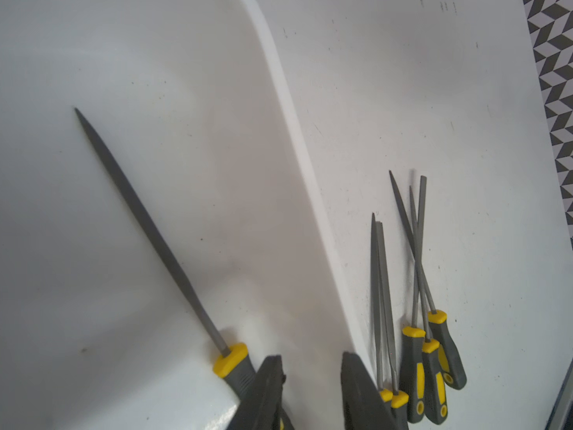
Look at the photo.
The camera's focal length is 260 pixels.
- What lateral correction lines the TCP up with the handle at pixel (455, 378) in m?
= 0.14 right
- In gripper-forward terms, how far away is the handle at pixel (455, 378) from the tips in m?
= 0.07
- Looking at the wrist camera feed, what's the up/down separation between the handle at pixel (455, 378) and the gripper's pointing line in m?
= 0.13 down
